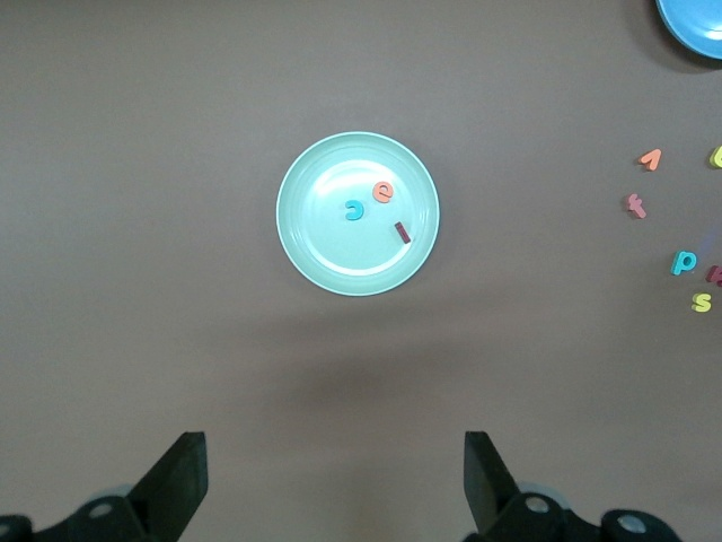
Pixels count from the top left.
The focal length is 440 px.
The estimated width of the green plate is 19.7 centimeters.
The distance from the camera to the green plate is 55.1 centimeters.
